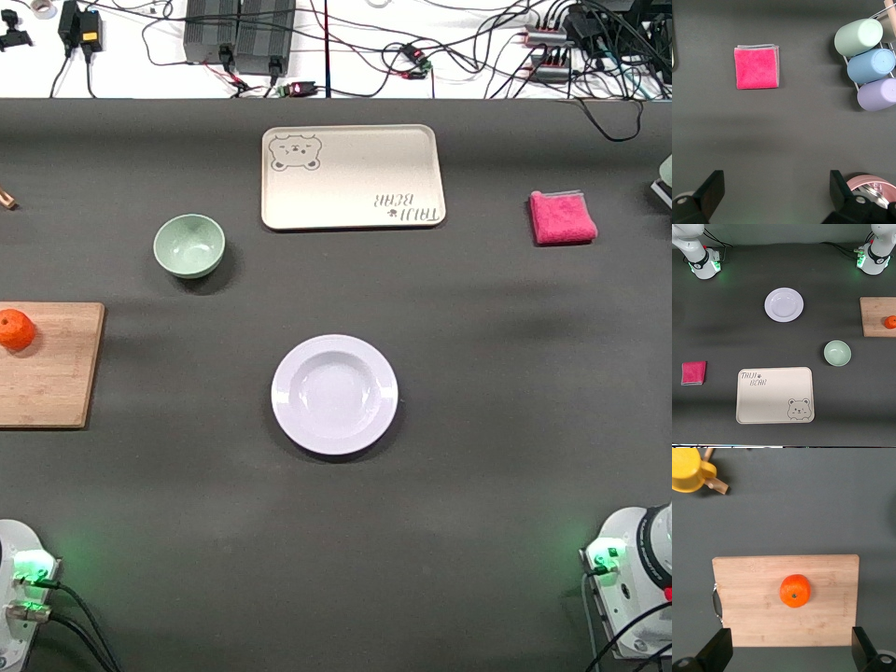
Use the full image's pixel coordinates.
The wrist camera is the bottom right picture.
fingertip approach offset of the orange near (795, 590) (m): 0.258
